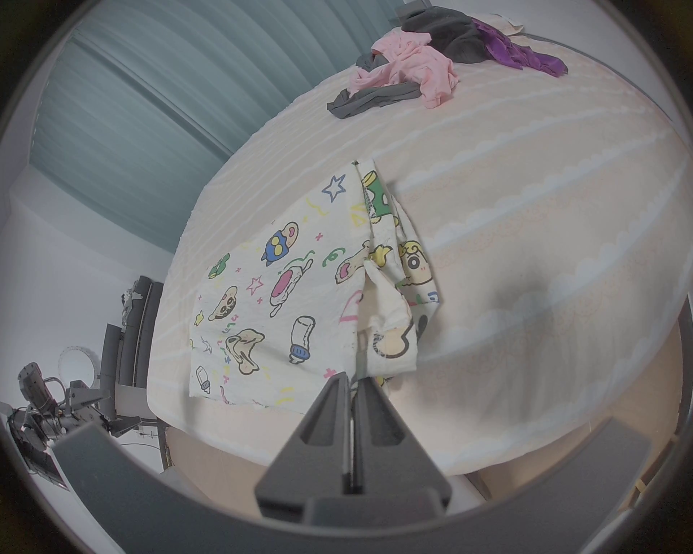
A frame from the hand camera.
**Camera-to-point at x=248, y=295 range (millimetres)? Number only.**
187

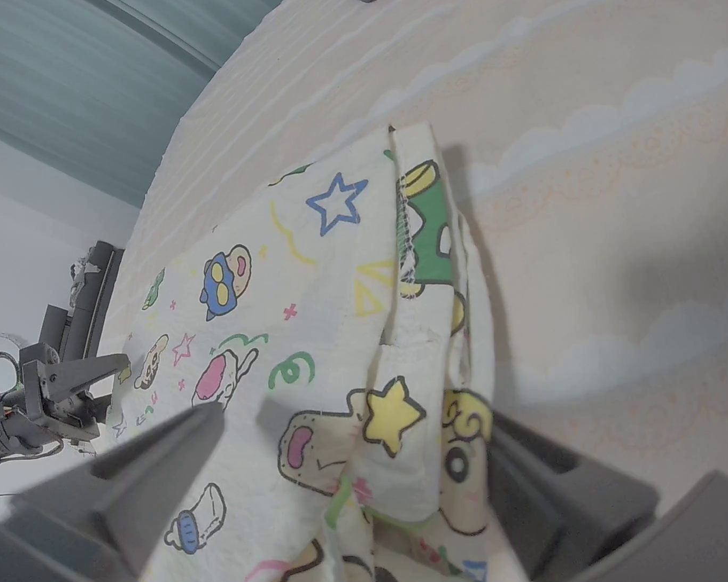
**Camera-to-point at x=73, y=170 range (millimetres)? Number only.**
1338

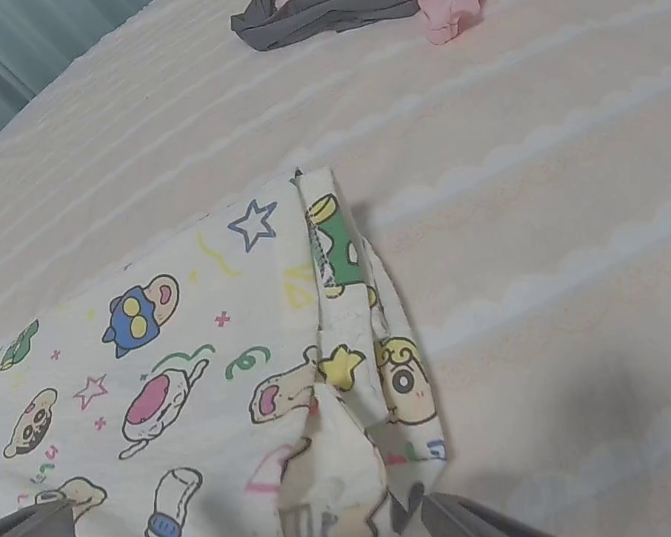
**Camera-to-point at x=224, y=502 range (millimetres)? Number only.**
115

